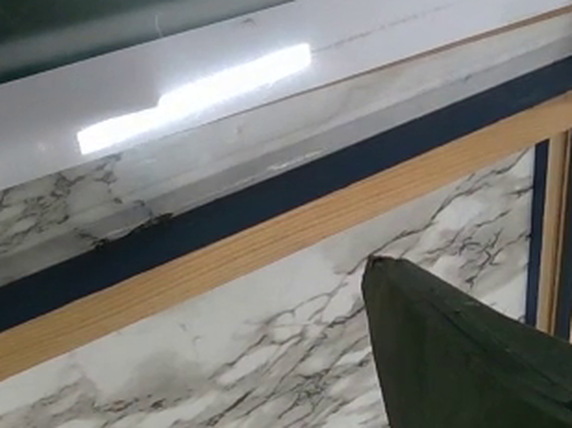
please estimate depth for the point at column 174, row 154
20.6 cm
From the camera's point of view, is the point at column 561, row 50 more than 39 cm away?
no
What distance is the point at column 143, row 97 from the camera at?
18.5 cm
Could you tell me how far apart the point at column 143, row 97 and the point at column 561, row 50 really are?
16.0 cm
